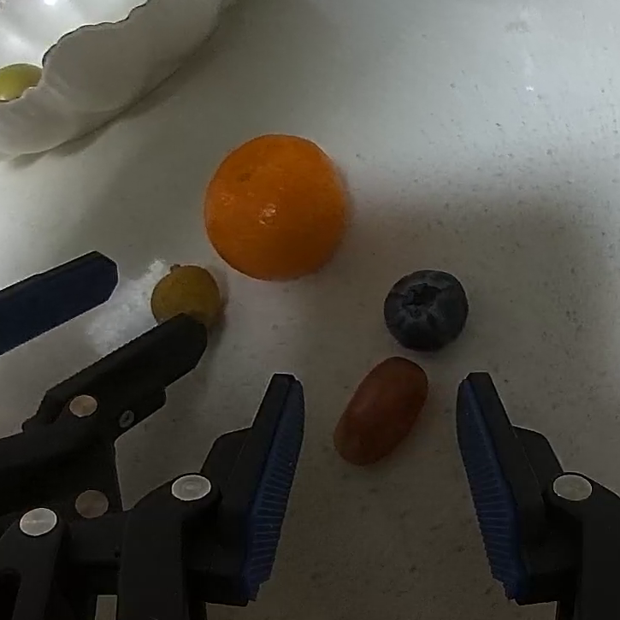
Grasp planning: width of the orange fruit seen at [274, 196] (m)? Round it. Around 0.04 m, I'd say.
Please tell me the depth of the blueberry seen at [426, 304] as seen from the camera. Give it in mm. It's roughly 135 mm from the lens.
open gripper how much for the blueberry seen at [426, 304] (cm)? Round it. Maybe 2 cm.
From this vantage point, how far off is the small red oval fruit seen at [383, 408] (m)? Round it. Around 0.12 m.
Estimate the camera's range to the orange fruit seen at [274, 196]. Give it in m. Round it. 0.15 m, roughly.
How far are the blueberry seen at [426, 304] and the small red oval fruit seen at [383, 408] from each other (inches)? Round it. Roughly 1 in.
